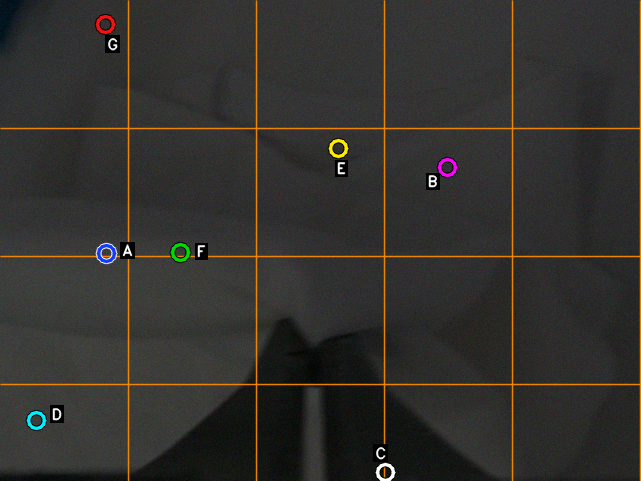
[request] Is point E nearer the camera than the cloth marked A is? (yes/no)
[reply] no
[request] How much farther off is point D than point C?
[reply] 189 millimeters
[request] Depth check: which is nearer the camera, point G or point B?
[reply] point B
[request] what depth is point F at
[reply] 162 millimeters
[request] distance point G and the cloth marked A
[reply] 288 millimeters
